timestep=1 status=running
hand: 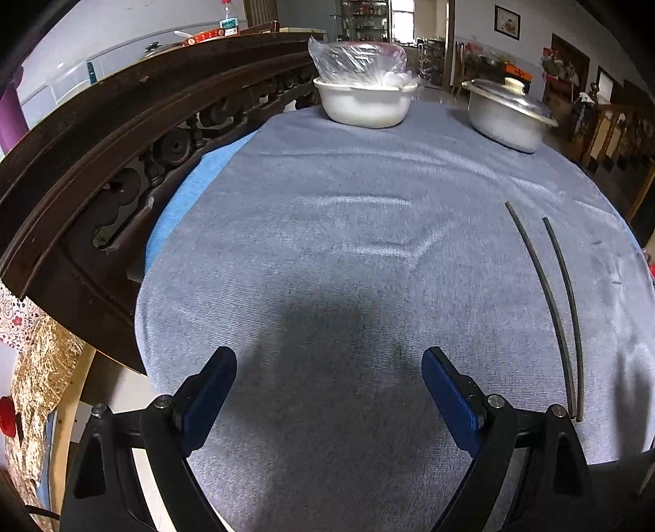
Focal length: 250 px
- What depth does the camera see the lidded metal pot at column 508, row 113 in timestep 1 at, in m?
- 0.287 meters
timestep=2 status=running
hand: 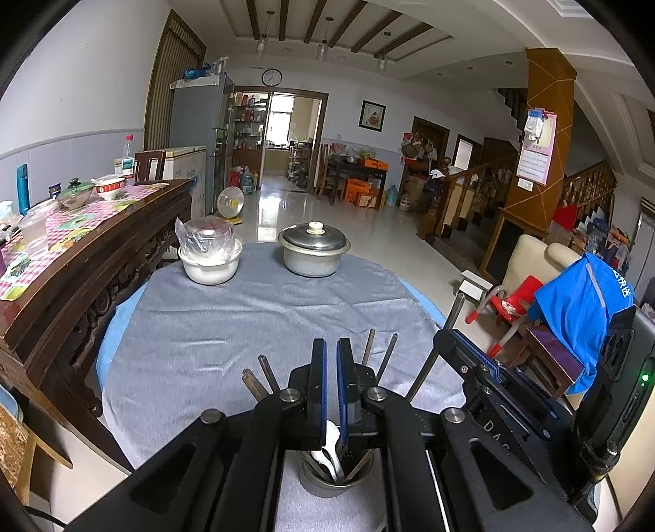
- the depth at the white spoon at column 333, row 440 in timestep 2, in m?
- 0.245 meters
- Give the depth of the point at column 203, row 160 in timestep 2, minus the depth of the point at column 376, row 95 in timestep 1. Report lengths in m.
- 1.914 meters
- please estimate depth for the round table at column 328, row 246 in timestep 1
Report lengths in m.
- 0.212 meters
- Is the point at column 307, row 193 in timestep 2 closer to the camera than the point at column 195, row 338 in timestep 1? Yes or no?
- no
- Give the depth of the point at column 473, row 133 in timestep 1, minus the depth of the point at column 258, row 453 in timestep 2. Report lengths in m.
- 0.320 meters
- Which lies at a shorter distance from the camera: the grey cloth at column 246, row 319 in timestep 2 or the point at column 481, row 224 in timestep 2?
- the grey cloth at column 246, row 319 in timestep 2
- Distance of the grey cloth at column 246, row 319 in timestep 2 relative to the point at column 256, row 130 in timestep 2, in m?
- 4.624 meters
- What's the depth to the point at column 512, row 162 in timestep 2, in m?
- 2.745 meters
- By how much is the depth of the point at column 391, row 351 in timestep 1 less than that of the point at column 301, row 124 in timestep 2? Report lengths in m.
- 4.022 meters
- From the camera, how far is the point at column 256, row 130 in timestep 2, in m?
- 3.963 meters
